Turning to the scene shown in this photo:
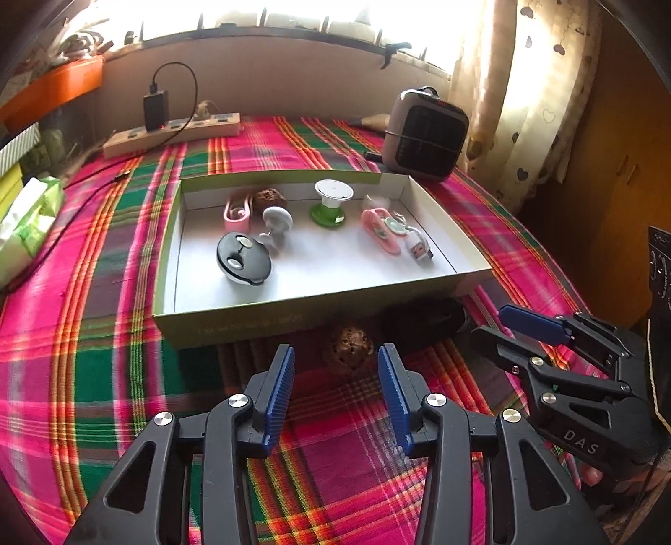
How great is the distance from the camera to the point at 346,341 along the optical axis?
0.131 m

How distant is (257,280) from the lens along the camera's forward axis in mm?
158

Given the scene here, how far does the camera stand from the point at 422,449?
0.207ft

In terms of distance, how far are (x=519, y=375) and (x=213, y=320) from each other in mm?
163

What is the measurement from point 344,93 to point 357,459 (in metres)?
0.664

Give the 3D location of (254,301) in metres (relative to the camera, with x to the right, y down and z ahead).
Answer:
(-0.053, 0.011, 0.163)

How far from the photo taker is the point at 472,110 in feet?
1.458

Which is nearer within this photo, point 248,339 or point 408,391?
point 408,391

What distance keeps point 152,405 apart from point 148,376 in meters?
0.018

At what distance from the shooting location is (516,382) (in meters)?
0.163

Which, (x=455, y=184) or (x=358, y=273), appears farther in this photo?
(x=455, y=184)

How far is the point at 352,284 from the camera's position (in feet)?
0.629

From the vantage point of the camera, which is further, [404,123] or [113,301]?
[404,123]

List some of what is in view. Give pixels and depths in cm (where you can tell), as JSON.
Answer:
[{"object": "wooden cabinet", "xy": [607, 176]}, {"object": "beige wall", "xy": [273, 84], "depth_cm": 42.8}]

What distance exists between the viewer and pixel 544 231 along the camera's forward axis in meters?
0.768

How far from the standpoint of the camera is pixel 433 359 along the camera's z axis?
16.4cm

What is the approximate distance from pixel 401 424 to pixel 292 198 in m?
0.222

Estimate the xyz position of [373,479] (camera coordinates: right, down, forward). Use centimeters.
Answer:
(2.1, 10.4, 10.8)
